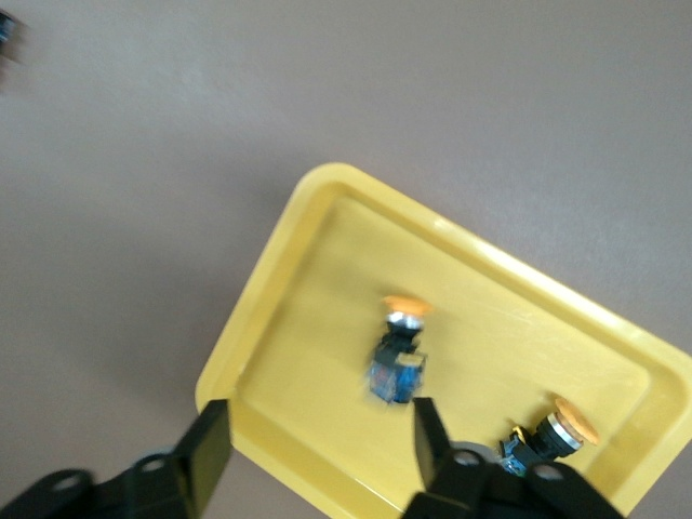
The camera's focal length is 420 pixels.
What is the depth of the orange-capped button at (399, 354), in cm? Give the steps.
Real size ≈ 8.5 cm
Edge pixels: (388, 402), (413, 299)
Apparent size = √((413 - 388)² + (402 - 299)²) = 106 px
Depth = focal length × real size / apparent size = 420 × 8.5 / 106 = 33.7 cm
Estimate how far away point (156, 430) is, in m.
0.422
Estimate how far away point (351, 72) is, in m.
0.344
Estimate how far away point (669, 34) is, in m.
0.287
